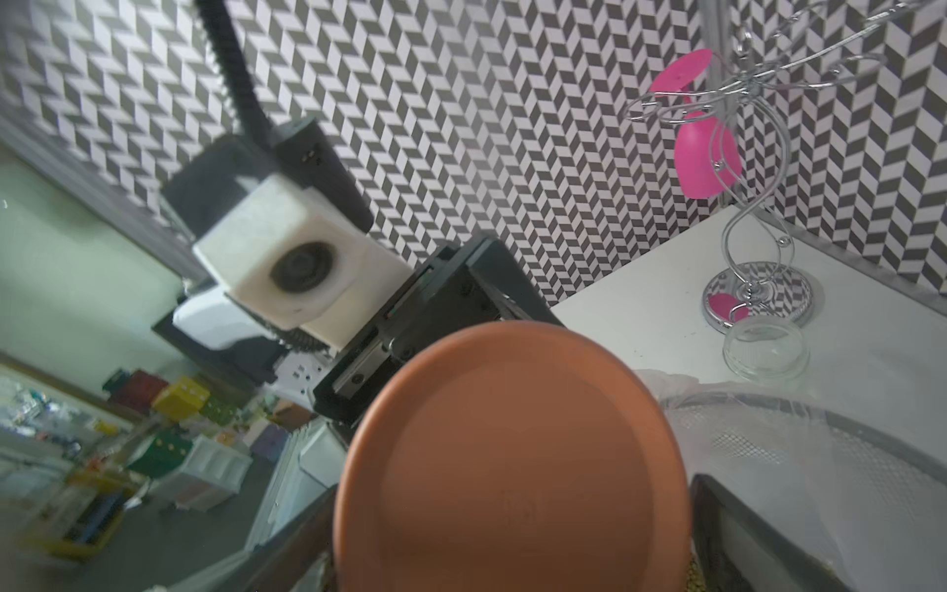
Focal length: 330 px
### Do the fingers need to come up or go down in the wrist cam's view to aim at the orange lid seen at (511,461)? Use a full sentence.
For the jaws to point directly at the orange lid seen at (511,461), the camera frame direction is up.

